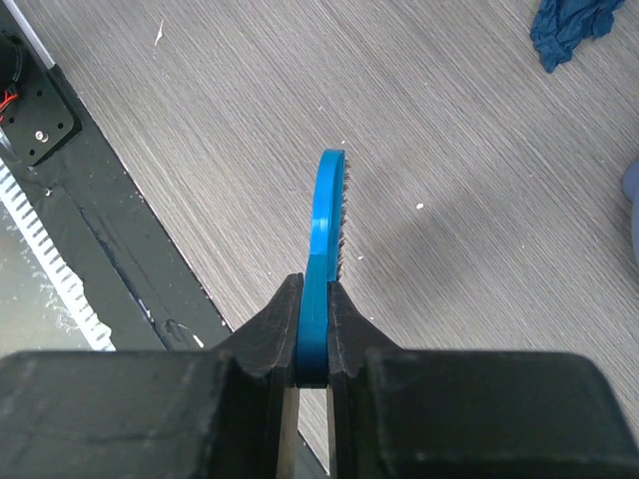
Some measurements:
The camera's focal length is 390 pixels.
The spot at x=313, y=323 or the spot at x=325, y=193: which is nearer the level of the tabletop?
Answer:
It's the spot at x=325, y=193.
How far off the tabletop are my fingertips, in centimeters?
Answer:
The drop is 16.9 centimetres.
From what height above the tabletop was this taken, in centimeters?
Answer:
It's 31.5 centimetres up.
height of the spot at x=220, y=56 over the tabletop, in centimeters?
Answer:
Its height is 0.0 centimetres.
